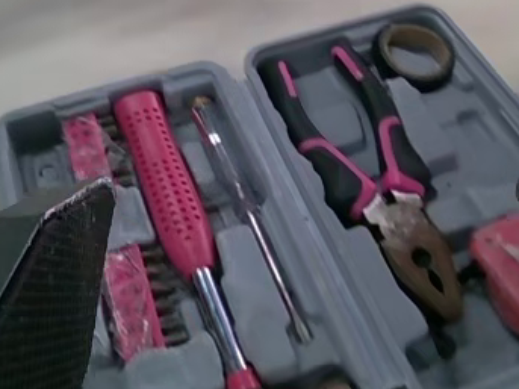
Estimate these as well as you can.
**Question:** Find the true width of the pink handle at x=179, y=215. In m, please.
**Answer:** about 0.022 meters

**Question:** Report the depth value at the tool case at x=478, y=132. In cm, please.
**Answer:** about 29.4 centimeters

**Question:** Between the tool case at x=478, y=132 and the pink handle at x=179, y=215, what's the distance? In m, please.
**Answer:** about 0.153 meters

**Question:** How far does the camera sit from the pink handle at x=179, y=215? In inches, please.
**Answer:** about 10.1 inches

